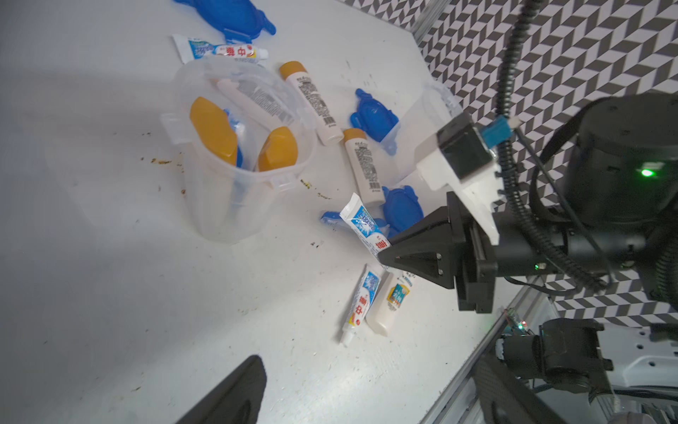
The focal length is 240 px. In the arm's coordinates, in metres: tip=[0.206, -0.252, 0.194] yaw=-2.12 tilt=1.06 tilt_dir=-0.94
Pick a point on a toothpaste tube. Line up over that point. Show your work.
Toothpaste tube: at (370, 278)
Going straight down, the gripper lands at: (257, 358)
Error right in the image ≈ 0.129 m
Error up in the image ≈ 0.090 m
Image right, in the arm's axes = (cos(yaw), sin(yaw)) = (cos(-2.12), sin(-2.12)) = (-0.522, -0.853)
Image up, in the arm's axes = (-sin(yaw), cos(yaw)) = (0.853, -0.522)
Move = error right * image right + error up * image up = 0.129 * (-0.522, -0.853) + 0.090 * (0.853, -0.522) = (0.009, -0.157) m
Goal = tip + move = (0.206, -0.252) + (0.009, -0.157) = (0.215, -0.409) m
Length of the move = sqrt(0.009^2 + (-0.157)^2) = 0.157 m
Already lined up (within 0.02 m)? 0.157 >= 0.02, so no
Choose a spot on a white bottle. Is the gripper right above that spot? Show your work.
White bottle: at (356, 145)
Going straight down, the gripper lands at: (257, 358)
Error right in the image ≈ 0.090 m
Error up in the image ≈ 0.275 m
Image right, in the arm's axes = (cos(yaw), sin(yaw)) = (cos(-2.12), sin(-2.12)) = (-0.522, -0.853)
Image up, in the arm's axes = (-sin(yaw), cos(yaw)) = (0.853, -0.522)
Move = error right * image right + error up * image up = 0.090 * (-0.522, -0.853) + 0.275 * (0.853, -0.522) = (0.188, -0.220) m
Goal = tip + move = (0.206, -0.252) + (0.188, -0.220) = (0.394, -0.472) m
Length of the move = sqrt(0.188^2 + (-0.220)^2) = 0.289 m
Lined up (within 0.02 m)? 0.289 >= 0.02, so no
